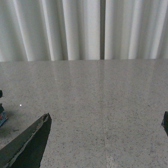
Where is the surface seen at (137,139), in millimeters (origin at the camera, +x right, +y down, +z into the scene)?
(103, 108, 261)

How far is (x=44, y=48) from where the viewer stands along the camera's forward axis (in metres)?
0.69

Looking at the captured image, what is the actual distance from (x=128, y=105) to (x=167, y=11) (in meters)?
0.48

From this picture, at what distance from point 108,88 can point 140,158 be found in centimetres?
22.7

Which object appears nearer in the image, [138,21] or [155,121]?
[155,121]

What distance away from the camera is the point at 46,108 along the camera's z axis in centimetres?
35.7

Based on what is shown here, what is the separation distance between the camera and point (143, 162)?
0.729 ft

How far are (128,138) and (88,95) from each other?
17.0cm

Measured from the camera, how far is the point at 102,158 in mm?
233

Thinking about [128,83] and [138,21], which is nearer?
[128,83]

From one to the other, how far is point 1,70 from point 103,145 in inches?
20.84

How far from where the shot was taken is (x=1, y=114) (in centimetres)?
30.7

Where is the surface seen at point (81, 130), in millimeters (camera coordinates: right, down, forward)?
(-5, 96, 290)

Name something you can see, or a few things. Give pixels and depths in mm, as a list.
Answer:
- curtain (85, 28): 622 mm

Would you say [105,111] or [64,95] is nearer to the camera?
[105,111]

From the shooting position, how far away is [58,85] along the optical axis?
459 mm

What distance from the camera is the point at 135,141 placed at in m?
0.26

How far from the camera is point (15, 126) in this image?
0.31 m
